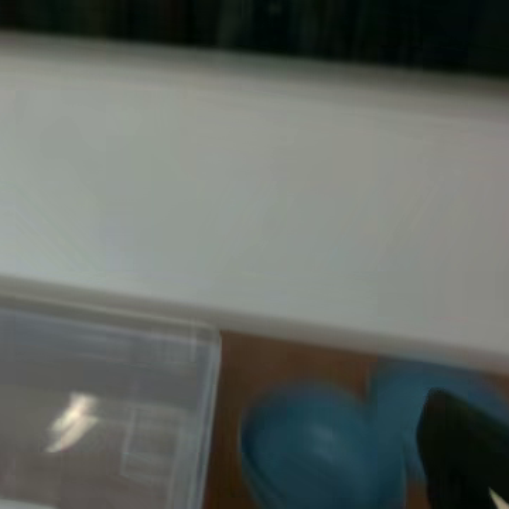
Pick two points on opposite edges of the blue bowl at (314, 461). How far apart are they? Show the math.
Real size ≈ 15.1 cm
Edges: (241, 446), (376, 446)
Size in the image = 376 − 241 = 135 px
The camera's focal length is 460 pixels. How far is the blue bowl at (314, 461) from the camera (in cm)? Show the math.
Depth = focal length × real size / size in the image = 460 × 15.1 / 135 = 51.5 cm
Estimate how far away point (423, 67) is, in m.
0.542
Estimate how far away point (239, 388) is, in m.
0.605
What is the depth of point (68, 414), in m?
0.540
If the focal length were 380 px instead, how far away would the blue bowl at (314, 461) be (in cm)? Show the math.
Depth = focal length × real size / size in the image = 380 × 15.1 / 135 = 42.5 cm
